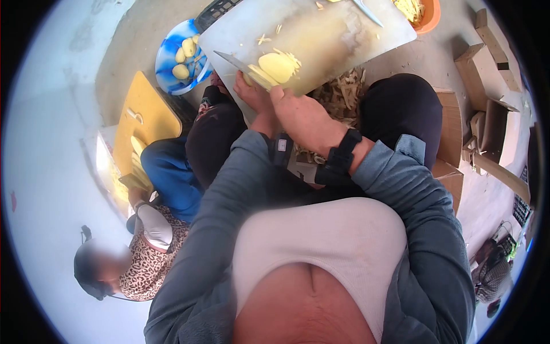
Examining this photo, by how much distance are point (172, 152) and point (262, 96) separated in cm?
37.2

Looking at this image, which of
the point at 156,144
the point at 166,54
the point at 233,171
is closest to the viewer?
the point at 233,171

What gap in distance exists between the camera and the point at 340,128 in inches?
9.43

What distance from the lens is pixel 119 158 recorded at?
72.1 centimetres

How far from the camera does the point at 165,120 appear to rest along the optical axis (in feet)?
1.747

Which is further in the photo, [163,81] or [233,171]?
[163,81]

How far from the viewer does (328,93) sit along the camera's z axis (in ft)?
1.855

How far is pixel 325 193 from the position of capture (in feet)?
1.300

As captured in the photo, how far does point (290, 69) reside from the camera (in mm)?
375

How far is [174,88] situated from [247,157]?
674 mm

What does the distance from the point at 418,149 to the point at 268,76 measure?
0.363 m

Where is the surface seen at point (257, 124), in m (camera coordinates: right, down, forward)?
(-0.031, -0.088, 0.353)

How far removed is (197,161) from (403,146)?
37.0cm

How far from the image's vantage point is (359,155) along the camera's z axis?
221 mm

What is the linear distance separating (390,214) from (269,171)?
0.708ft

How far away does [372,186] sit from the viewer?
0.732ft

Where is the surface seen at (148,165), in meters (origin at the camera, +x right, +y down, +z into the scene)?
(-0.377, -0.006, 0.439)

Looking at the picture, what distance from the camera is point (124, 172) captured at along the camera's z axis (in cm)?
72.6

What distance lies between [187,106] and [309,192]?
2.544 ft

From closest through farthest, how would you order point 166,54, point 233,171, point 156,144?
point 233,171, point 156,144, point 166,54

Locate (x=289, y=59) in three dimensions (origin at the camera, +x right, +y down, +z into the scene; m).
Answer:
(0.043, -0.262, 0.370)
